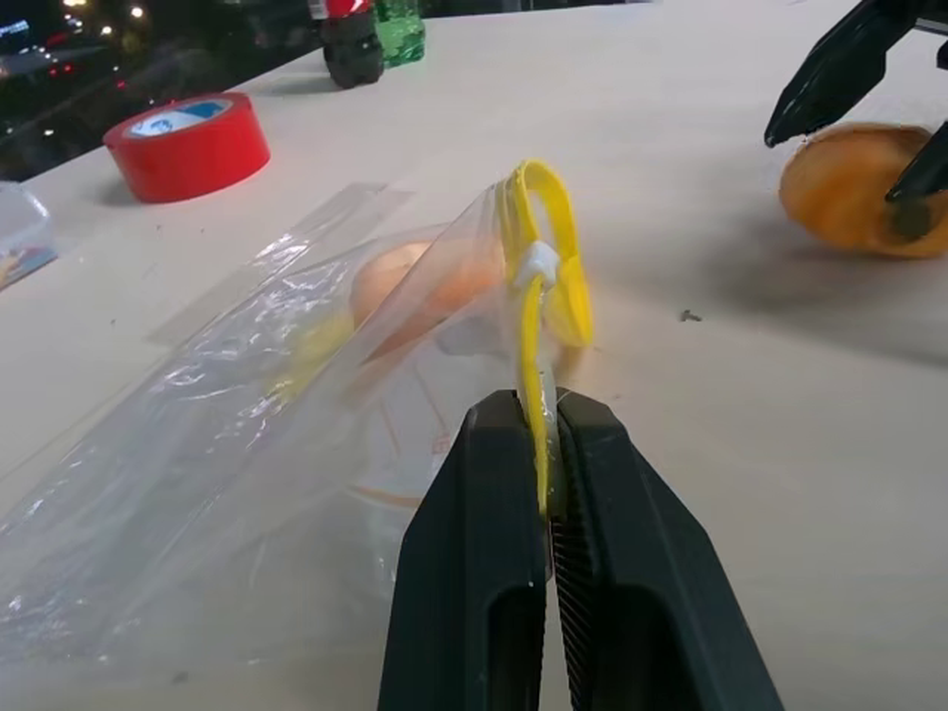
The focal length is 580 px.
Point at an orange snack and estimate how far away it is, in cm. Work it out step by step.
Location: (837, 178)
Opposite edges: (863, 125), (863, 251)
Span in the image = 251 - 125 = 126 px
Actual span ~ 4.5 cm
Depth = focal length * actual span / span in the image = 580 * 4.5 / 126 = 20.7 cm
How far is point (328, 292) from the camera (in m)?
0.270
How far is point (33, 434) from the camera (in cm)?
22.4
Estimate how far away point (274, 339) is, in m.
0.245
